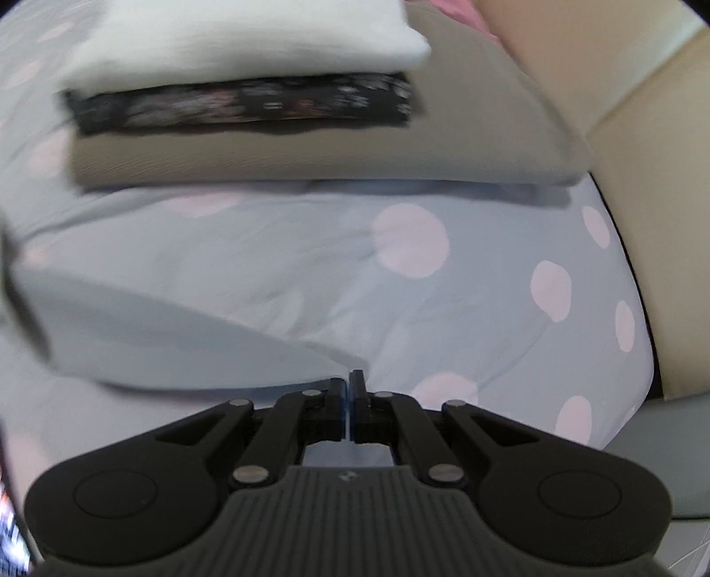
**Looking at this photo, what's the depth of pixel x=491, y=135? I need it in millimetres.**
That's 268 millimetres.

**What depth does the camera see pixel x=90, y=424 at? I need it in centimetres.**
I'd say 16.4 centimetres.

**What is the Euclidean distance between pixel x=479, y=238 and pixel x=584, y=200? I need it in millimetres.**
Estimated: 270 millimetres.

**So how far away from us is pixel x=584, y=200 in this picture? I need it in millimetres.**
Roughly 399 millimetres from the viewpoint.

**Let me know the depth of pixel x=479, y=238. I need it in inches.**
Its depth is about 11.8 inches.

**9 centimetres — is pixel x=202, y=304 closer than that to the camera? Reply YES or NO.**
NO

